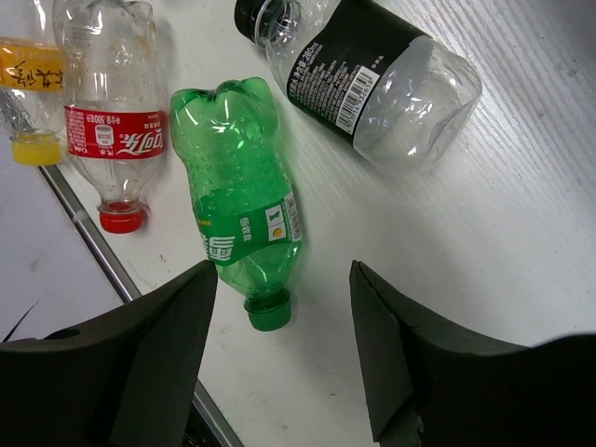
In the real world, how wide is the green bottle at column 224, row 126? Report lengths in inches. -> 2.2in.
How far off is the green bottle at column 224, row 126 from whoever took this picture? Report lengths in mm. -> 190mm.
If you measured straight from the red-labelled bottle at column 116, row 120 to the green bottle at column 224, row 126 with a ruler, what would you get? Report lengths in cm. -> 8.9cm.
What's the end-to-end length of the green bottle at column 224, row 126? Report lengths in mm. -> 153mm.
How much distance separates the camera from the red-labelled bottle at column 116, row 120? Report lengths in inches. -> 9.1in.
